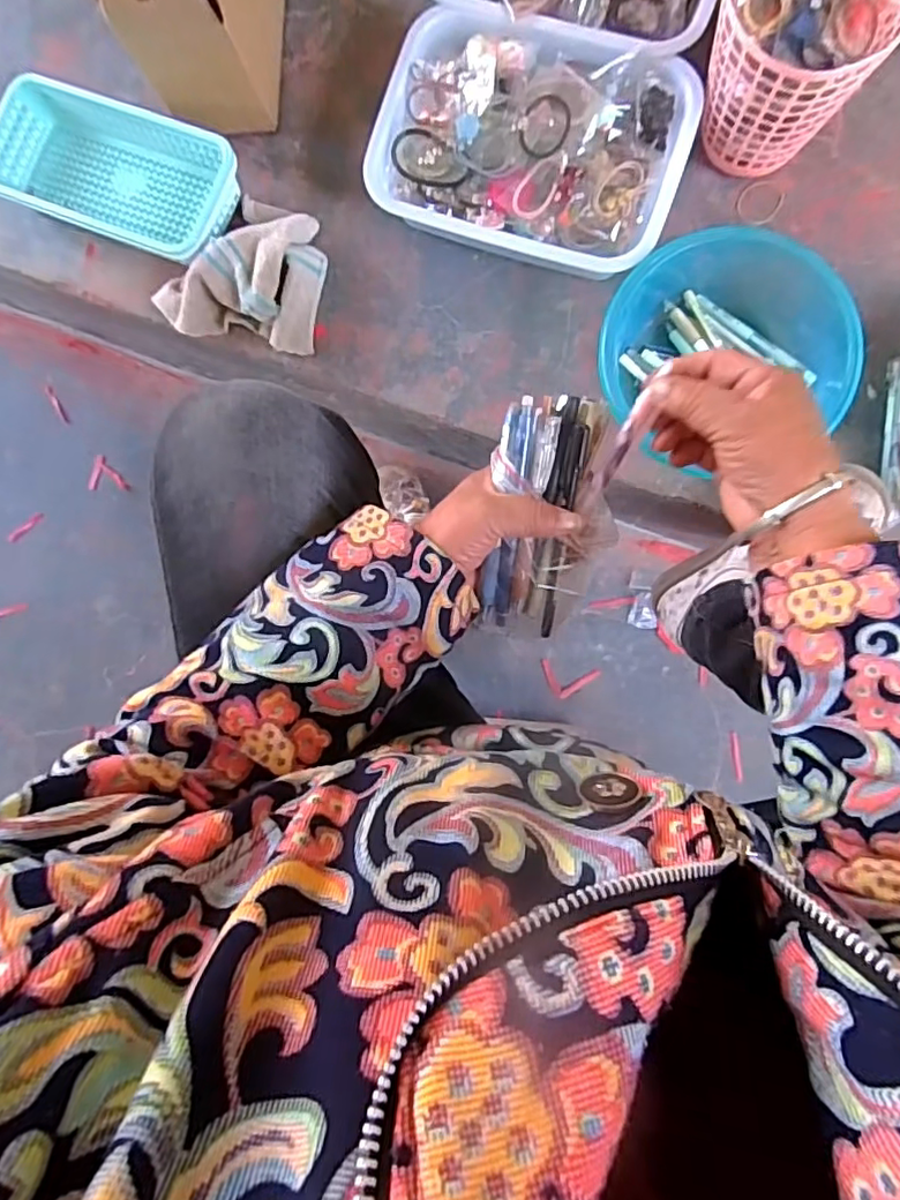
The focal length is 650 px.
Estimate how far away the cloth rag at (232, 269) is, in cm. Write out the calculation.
Edges: (152, 297), (316, 328)
Actual size: about 17.2 cm
Size in the image = sqrt((316 - 152)^2 + (328 - 297)^2) = 167 px
Distance from the camera = focal length * actual size / size in the image = 650 * 17.2 / 167 = 66.9 cm
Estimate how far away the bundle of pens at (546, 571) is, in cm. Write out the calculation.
Edges: (566, 395), (541, 637)
Actual size: about 15.7 cm
Size in the image = sqrt((566 - 541)^2 + (637 - 395)^2) = 243 px
Distance from the camera = focal length * actual size / size in the image = 650 * 15.7 / 243 = 42.0 cm
